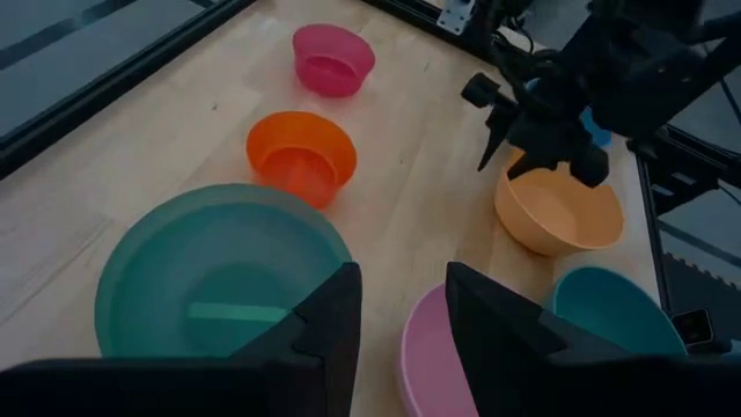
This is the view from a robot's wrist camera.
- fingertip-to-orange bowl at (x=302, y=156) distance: 36.6 cm
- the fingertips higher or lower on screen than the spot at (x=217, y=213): lower
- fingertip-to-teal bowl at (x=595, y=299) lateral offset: right by 24.3 cm
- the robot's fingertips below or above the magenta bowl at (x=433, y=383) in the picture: above
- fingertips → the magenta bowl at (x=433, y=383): 28.1 cm
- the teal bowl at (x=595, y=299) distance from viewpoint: 42.4 cm
